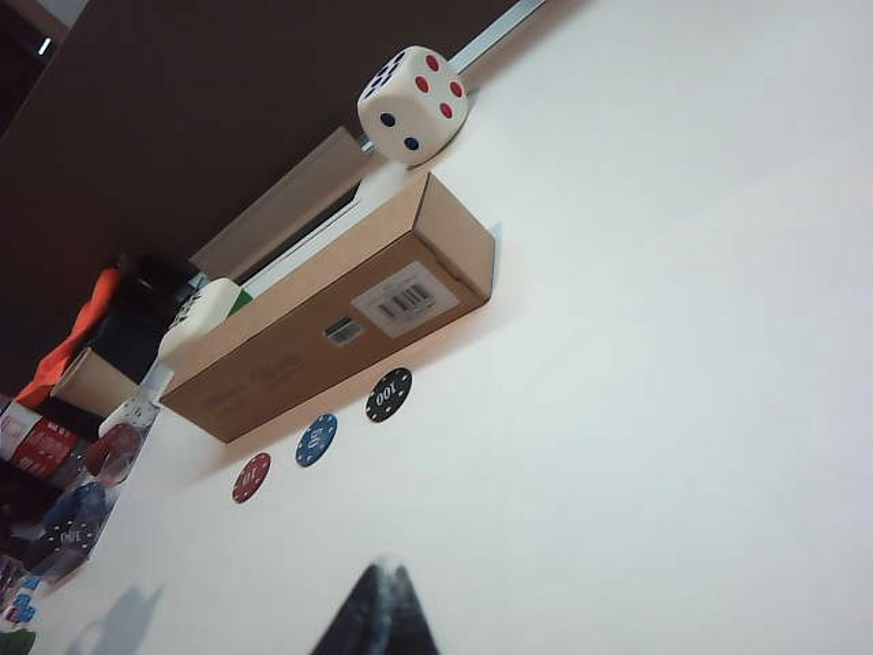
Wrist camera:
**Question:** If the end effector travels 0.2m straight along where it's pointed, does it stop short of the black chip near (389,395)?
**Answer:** yep

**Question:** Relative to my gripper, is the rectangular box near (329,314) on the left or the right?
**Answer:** left

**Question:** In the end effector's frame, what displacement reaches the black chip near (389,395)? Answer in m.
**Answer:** left 0.030m, down 0.156m and forward 0.242m

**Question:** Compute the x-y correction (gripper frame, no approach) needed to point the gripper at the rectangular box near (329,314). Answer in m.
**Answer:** left 0.072m and down 0.122m

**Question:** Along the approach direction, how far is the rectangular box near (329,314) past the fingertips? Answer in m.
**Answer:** around 0.283m

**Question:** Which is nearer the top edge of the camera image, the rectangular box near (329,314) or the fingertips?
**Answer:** the rectangular box near (329,314)

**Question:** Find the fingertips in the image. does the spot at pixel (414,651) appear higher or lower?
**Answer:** lower

